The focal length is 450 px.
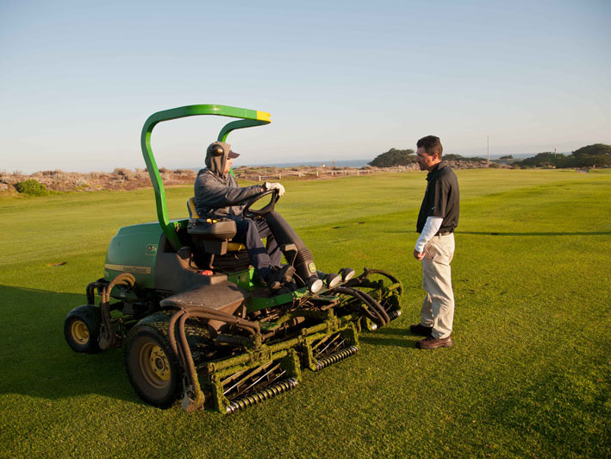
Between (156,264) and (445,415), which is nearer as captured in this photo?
(445,415)

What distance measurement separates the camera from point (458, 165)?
76.8 meters

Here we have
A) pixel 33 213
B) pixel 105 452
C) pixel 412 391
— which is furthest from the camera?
pixel 33 213

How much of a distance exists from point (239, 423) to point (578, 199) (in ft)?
63.5

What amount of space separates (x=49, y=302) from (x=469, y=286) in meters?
6.37

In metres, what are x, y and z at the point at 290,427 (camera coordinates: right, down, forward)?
(-0.11, 1.44, 3.29)

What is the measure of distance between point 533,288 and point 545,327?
1.61 meters

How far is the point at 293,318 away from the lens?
4.37 metres

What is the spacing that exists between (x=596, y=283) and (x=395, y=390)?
4.45 m

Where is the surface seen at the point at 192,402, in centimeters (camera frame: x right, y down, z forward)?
(-81, 124, 323)

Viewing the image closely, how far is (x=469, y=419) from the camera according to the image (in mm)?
3283

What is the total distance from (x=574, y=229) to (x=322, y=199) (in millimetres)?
13596

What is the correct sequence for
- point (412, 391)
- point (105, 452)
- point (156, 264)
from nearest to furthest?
1. point (105, 452)
2. point (412, 391)
3. point (156, 264)

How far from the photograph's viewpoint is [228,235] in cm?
443

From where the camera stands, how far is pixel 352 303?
5.01 m

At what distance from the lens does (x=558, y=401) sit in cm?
347

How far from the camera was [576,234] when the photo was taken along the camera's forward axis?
34.8 feet

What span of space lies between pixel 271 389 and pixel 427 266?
85.1 inches

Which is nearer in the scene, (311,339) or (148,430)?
(148,430)

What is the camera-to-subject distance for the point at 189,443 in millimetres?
3183

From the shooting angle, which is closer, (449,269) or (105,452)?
(105,452)

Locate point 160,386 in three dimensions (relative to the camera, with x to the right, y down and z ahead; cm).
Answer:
(-124, 133, 382)

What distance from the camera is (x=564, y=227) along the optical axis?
1179cm
